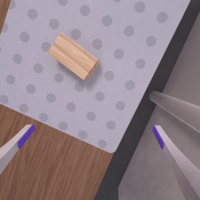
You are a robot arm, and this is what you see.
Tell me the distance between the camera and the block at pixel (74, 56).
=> 31.3 centimetres.
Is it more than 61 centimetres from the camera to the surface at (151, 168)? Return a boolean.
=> True
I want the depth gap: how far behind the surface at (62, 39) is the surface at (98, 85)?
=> 5.7 centimetres.
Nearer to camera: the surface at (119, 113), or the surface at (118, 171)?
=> The surface at (119, 113).
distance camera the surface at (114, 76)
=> 35.9 centimetres.
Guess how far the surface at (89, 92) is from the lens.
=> 37.2 centimetres.
